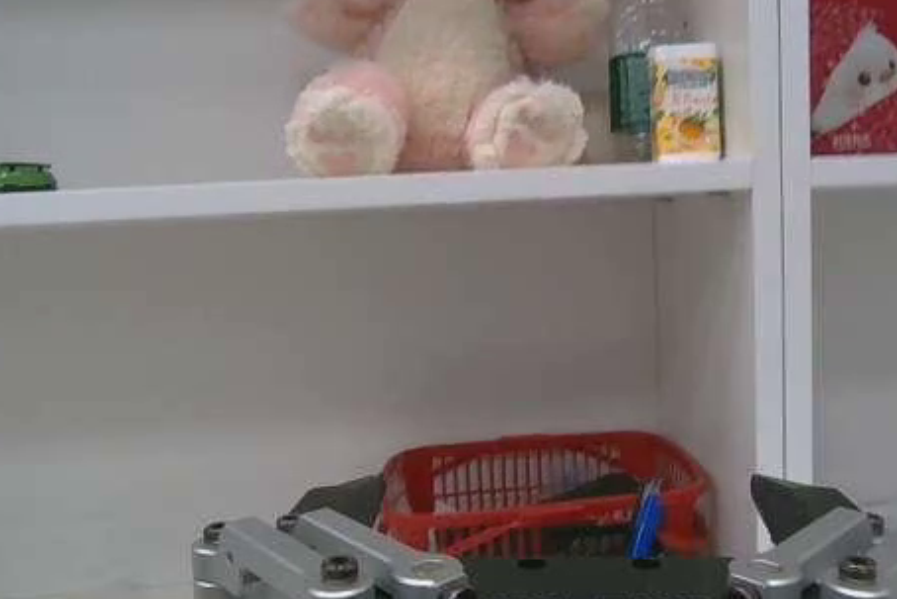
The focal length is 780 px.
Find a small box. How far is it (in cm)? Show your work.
Location: (684, 70)
Endpoints: (653, 104), (721, 102)
Apparent size = √((721 - 653)² + (104 - 102)²) = 68 px
Real size ≈ 4.5 cm
Depth = focal length · real size / apparent size = 780 · 4.5 / 68 = 51.6 cm
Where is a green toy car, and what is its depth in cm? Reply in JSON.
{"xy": [2, 176], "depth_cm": 48.5}
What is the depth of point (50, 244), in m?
0.666
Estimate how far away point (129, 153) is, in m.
0.662
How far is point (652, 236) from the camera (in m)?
0.721
